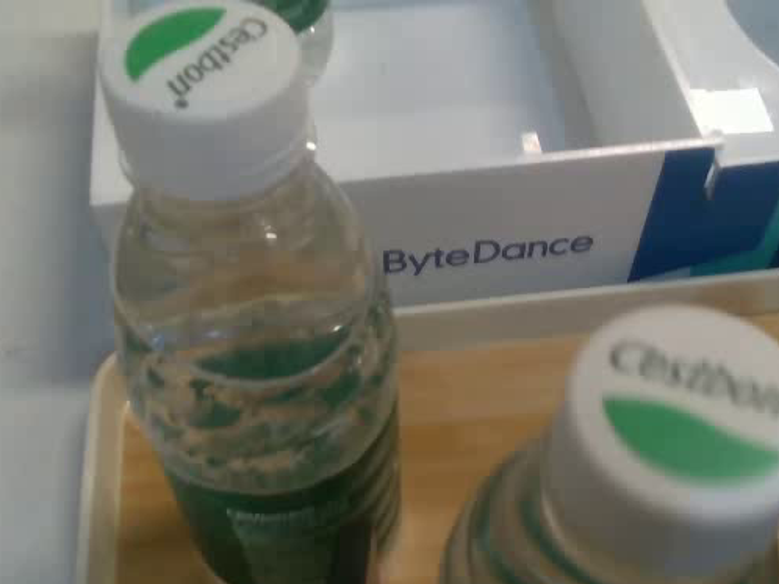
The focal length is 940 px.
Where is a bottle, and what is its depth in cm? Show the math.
Pixel: (255, 340)
Edges: (116, 317), (383, 279)
Size in the image = √((383 - 116)² + (317 - 279)²) = 270 px
True size ≈ 5.5 cm
Depth = focal length · true size / size in the image = 940 · 5.5 / 270 = 19.1 cm
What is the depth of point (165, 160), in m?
0.148
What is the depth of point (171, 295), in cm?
17.6
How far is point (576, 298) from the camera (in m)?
0.343
